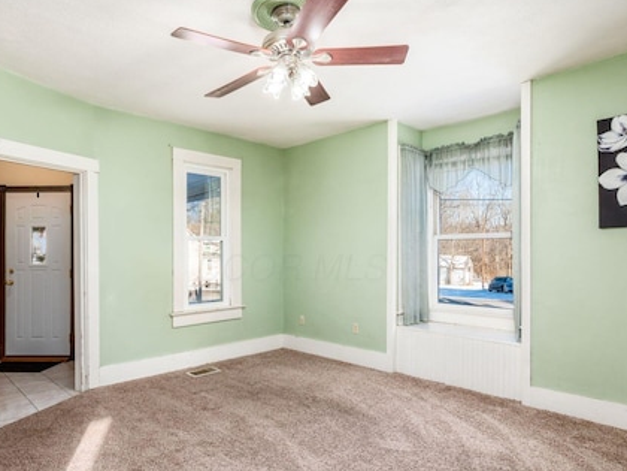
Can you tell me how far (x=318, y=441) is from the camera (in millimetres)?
2587

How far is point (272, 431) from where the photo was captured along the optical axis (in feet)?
8.94

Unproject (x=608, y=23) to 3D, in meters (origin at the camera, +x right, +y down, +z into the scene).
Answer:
(1.75, -1.25, 2.67)

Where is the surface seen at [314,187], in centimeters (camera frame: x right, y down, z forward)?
(-1, -57, 512)

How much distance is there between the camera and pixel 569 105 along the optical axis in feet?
10.9

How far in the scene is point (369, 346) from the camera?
14.6 feet

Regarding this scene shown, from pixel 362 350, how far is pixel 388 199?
5.47 feet

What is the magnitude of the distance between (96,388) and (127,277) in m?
1.05

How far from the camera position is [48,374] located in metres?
3.97

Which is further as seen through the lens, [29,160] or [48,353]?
[48,353]

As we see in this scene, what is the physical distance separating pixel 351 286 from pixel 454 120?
2.05m

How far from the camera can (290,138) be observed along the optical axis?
5011 millimetres

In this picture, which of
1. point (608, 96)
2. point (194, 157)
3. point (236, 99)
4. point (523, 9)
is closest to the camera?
point (523, 9)

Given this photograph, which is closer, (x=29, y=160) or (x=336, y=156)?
(x=29, y=160)

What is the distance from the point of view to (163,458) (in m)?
2.31

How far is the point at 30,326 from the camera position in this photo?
4.56 metres

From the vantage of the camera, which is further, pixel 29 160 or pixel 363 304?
pixel 363 304

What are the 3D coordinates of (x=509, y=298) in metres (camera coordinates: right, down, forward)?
(1.92, 0.64, 4.12)

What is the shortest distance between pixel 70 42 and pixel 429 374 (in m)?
3.98

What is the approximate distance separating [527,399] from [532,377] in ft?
0.61

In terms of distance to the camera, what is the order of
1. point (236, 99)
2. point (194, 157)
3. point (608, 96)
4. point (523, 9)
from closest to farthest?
point (523, 9), point (608, 96), point (236, 99), point (194, 157)

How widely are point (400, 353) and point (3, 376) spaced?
407cm

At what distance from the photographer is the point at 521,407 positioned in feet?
10.7
